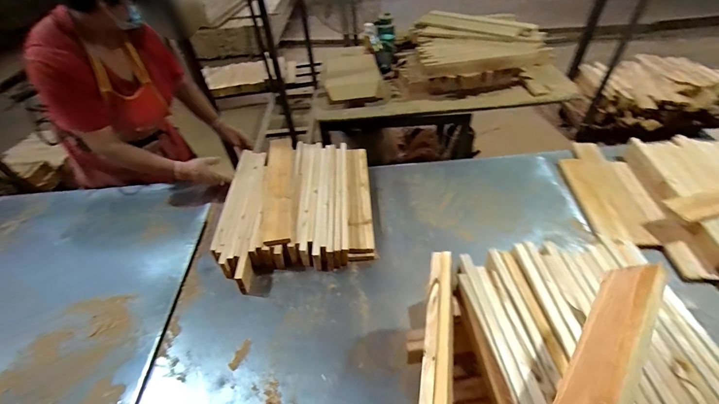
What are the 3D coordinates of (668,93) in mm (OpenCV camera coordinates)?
(1888, -661, 1992)

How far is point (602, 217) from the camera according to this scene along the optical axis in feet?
3.333

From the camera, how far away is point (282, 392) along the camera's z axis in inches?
28.81

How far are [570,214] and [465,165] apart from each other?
0.364 m

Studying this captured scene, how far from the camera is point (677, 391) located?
0.477 metres

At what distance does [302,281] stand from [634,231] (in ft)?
3.212

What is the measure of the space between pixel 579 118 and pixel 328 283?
7.467 feet

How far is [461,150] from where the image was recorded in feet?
6.130

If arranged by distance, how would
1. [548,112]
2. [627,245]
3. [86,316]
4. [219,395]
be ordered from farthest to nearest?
[548,112], [86,316], [219,395], [627,245]

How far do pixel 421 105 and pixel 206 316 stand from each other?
125.5 centimetres

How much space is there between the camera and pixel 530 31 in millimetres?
1499

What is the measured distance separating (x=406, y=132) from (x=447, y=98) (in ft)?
1.855

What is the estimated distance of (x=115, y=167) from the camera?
1143 millimetres

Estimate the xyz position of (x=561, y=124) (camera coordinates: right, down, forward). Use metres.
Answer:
(1.480, -0.572, 2.388)

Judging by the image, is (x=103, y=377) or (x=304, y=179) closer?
(x=103, y=377)

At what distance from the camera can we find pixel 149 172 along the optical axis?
1.184 meters

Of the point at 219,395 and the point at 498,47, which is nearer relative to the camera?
the point at 219,395

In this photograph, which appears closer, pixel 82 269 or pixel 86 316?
pixel 86 316

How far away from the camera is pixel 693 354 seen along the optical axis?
51.0cm

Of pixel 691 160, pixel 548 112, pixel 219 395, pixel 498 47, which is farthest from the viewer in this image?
pixel 548 112

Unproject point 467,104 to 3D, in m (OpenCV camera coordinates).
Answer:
(0.525, -0.476, 1.582)

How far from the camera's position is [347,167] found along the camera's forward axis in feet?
3.871

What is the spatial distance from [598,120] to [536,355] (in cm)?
221.7
